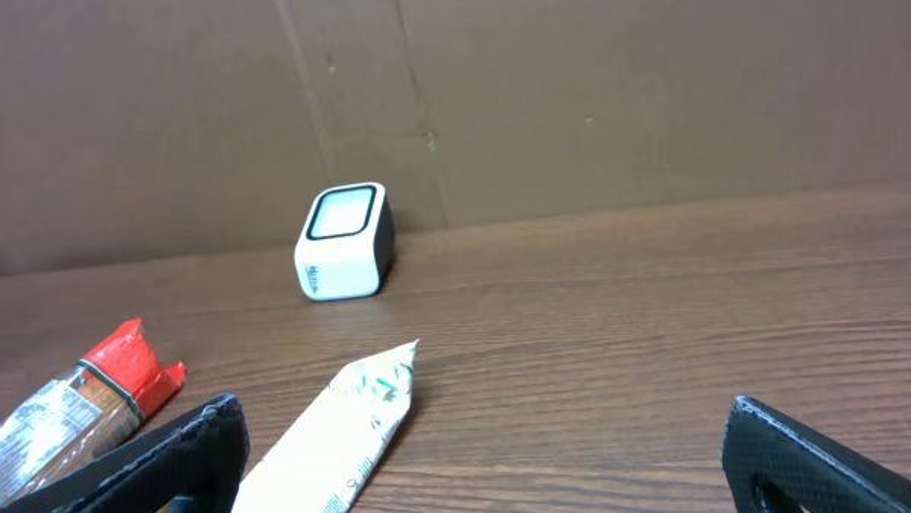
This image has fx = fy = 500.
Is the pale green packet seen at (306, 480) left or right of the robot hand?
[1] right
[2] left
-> [2] left
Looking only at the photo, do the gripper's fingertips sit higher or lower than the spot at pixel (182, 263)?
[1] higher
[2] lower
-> [2] lower
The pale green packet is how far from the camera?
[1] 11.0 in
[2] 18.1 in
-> [1] 11.0 in
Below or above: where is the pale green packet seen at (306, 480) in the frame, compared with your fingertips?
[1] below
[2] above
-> [1] below
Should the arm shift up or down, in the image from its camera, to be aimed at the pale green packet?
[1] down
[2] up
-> [1] down
